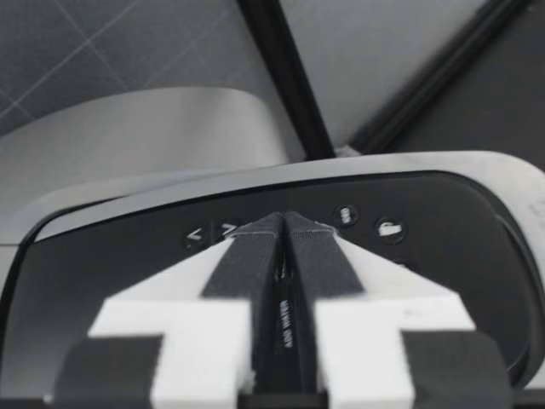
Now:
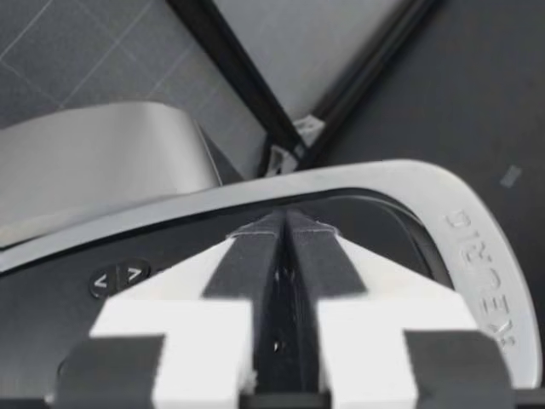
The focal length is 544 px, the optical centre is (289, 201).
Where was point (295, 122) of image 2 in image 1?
[334, 148]
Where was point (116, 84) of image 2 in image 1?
[183, 84]
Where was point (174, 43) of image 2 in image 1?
[241, 54]
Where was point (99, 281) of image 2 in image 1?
[192, 234]
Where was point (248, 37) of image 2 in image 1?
[305, 60]
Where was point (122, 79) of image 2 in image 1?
[189, 80]
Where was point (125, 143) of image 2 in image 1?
[212, 122]
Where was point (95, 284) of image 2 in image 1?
[188, 236]
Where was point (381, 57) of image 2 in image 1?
[420, 98]
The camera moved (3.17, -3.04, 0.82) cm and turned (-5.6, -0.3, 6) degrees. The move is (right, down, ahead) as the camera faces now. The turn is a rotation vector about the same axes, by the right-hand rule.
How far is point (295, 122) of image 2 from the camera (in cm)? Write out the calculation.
Same point in image 1: (334, 148)
Lens distortion: small
With the camera's turn undone = (334, 148) rotated by (5.6, 0.3, -6) degrees = (329, 89)
Parallax in x = 329 − 295 = 34 px
Pixels from centre = 329 − 289 = 40 px
Depth = (focal length × move right − pixels from centre × move ahead) / parallax = (544 × 3.17 − 40 × 0.82) / 34 = (1724.48 − 32.8) / 34 = 1691.68 / 34 = 49.8 cm
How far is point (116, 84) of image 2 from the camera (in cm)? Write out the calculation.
Same point in image 1: (183, 84)
Lens distortion: small
With the camera's turn undone = (183, 84) rotated by (5.6, 0.3, -6) degrees = (169, 39)
Parallax in x = 169 − 116 = 53 px
Pixels from centre = 169 − 289 = -120 px
Depth = (focal length × move right − pixels from centre × move ahead) / parallax = (544 × 3.17 − (-120) × 0.82) / 53 = (1724.48 − (-98.4)) / 53 = 1822.88 / 53 = 34.4 cm
